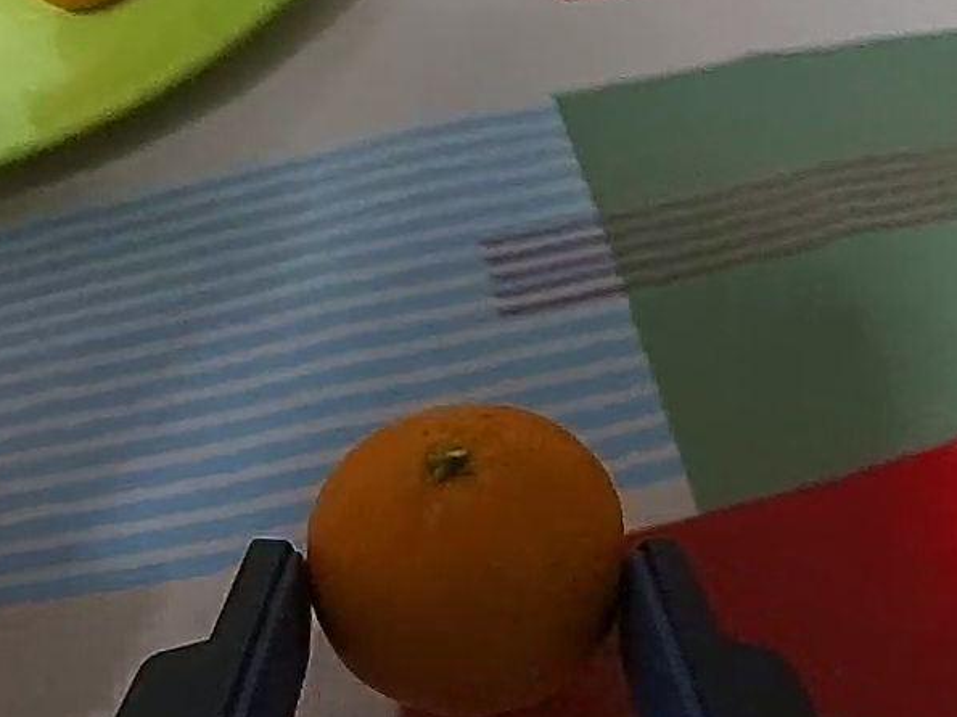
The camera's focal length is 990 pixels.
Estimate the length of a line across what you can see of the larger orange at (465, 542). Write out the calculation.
True size ≈ 3.8 cm
Endpoints: (465, 405), (465, 716)
Size in the image = 716 - 405 = 311 px
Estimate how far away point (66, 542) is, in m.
0.173
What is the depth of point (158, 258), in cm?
21.4
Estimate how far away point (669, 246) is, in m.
0.200
